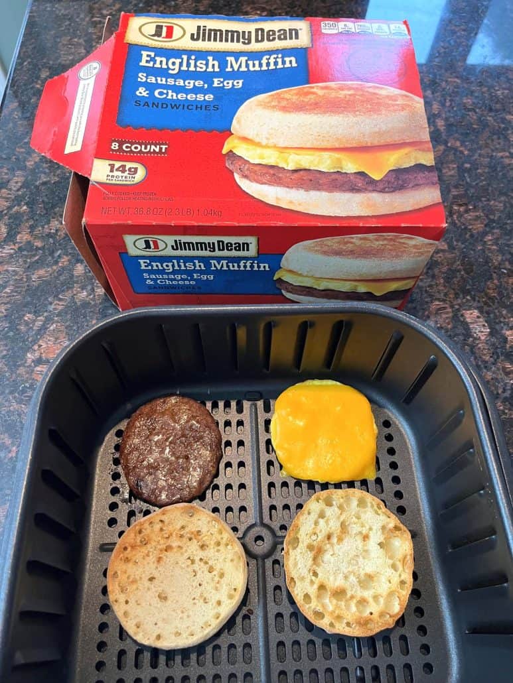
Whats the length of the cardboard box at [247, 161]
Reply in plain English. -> Based on the photo, the length of the cardboard box at [247, 161] is estimated at 26.6 cm.
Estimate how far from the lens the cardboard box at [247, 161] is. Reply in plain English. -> The camera is separated from the cardboard box at [247, 161] by 46.7 cm.
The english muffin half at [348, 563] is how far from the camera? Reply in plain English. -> Along the camera's viewing axis, the english muffin half at [348, 563] is 48.8 cm out.
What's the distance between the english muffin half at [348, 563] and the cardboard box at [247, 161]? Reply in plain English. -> Measured point to point, the english muffin half at [348, 563] and the cardboard box at [247, 161] are 27.4 cm apart.
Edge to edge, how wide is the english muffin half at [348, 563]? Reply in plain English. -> The english muffin half at [348, 563] measures 8.7 cm across.
